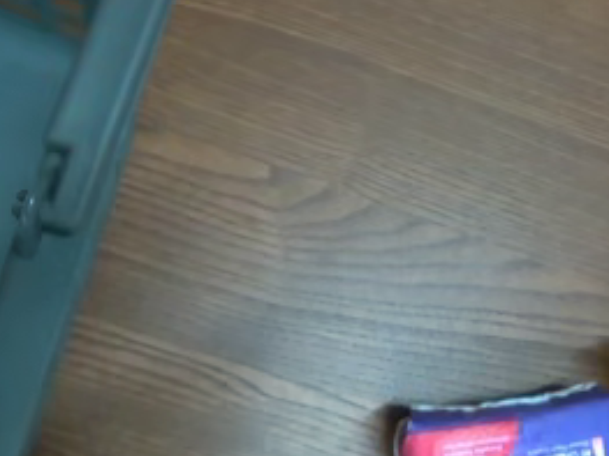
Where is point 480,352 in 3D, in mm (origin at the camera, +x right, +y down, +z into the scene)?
(113, 80, 474)

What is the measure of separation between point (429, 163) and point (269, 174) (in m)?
0.105

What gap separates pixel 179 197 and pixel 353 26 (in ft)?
0.532

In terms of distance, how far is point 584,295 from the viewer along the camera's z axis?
1.608ft

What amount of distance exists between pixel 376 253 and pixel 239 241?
0.283ft

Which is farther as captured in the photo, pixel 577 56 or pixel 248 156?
pixel 577 56

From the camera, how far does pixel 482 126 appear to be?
504 millimetres

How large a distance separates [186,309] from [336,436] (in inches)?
4.72

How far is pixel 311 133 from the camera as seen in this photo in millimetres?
488

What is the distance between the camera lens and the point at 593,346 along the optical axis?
1.590ft

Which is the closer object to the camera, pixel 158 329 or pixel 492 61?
pixel 158 329

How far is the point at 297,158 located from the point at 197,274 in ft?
0.317

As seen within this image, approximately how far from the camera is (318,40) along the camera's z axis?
0.500 m

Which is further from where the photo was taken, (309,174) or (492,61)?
(492,61)

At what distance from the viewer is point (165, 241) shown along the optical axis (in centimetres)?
46.2

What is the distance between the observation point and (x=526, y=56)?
51.8 centimetres

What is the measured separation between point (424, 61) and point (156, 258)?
0.219 metres

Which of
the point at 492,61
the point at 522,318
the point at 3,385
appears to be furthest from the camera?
the point at 492,61

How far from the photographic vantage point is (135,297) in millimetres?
454

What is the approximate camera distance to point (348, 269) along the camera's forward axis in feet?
1.553

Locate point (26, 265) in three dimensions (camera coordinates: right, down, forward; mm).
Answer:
(-83, 11, 228)

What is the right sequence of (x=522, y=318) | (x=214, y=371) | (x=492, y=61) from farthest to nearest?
(x=492, y=61) → (x=522, y=318) → (x=214, y=371)

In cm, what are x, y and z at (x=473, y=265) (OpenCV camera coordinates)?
(11.0, 2.4, 48.5)
